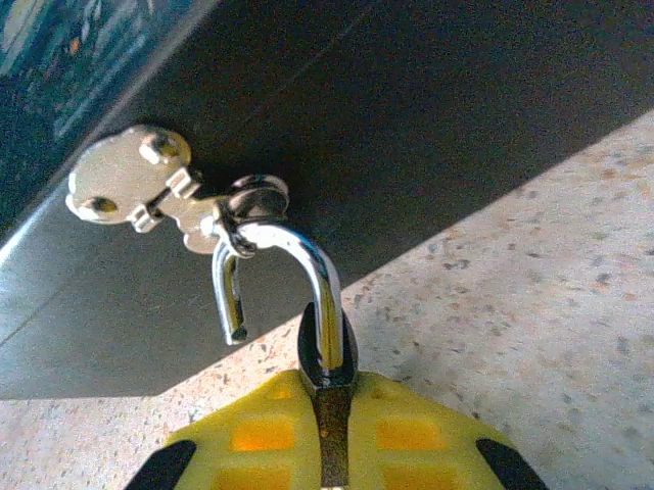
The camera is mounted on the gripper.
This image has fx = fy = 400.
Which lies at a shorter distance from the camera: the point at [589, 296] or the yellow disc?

This photo doesn't show any yellow disc.

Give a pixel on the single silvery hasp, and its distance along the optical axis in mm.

[123, 184], 61 mm

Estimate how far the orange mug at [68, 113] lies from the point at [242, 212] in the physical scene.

There isn't an orange mug in this view.

